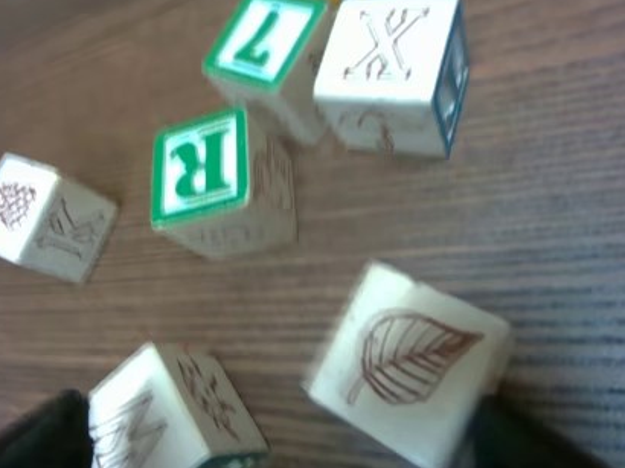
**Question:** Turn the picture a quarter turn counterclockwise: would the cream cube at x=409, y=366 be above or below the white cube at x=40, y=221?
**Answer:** above

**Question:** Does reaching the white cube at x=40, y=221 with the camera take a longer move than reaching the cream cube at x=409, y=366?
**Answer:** yes

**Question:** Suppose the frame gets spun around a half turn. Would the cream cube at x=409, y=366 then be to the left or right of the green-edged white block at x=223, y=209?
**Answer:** left

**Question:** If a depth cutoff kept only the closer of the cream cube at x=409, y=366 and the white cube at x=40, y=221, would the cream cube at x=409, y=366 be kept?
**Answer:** yes

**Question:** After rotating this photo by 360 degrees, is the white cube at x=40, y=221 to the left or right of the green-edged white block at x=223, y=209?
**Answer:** left

